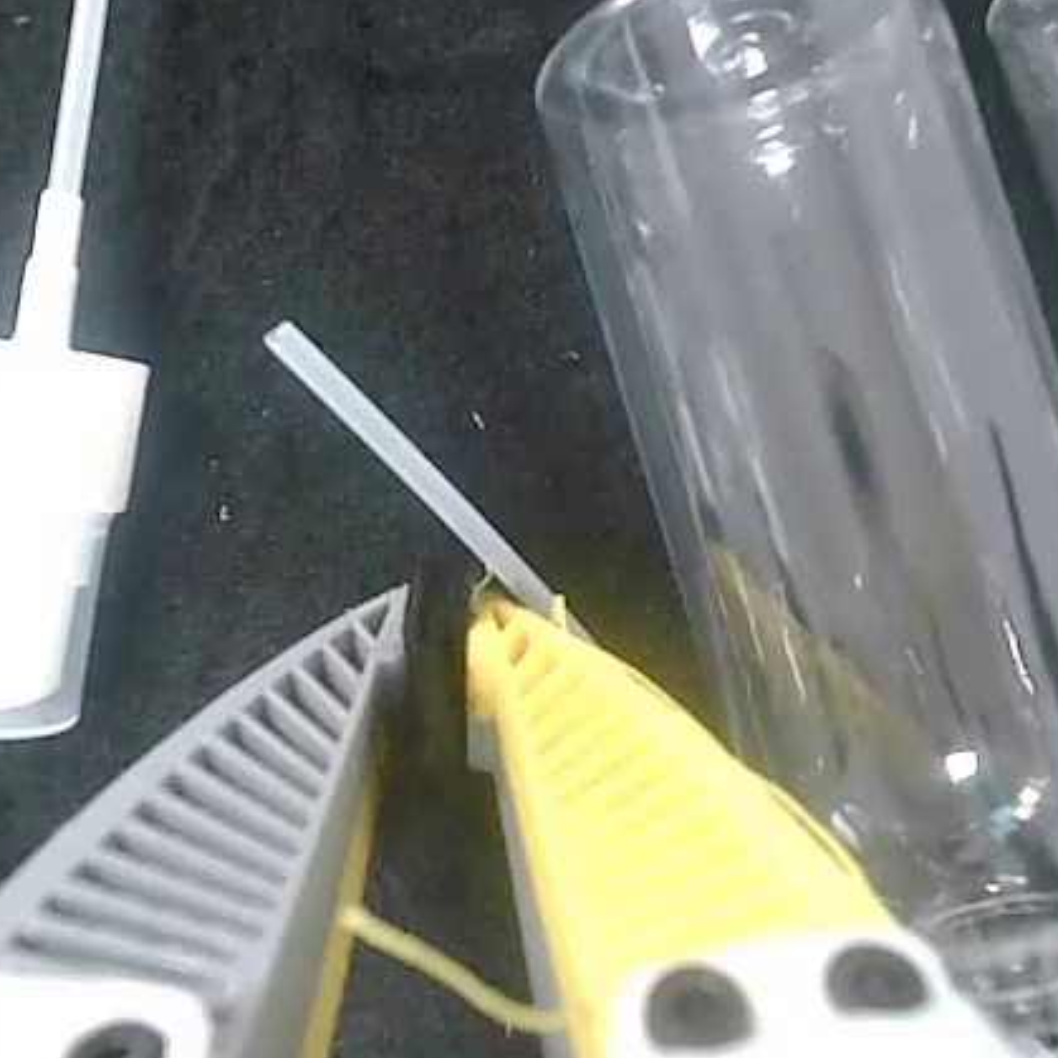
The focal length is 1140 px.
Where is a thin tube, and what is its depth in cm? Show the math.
Location: (405, 460)
Edges: (272, 328), (554, 610)
Size in pixels = √((554 − 272)² + (610 − 328)²) = 399 px
Physical size ≈ 5.0 cm
Depth = focal length × physical size / size in pixels = 1140 × 5.0 / 399 = 14.3 cm
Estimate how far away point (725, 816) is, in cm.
9.2
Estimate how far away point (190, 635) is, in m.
0.14
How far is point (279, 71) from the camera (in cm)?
15.0
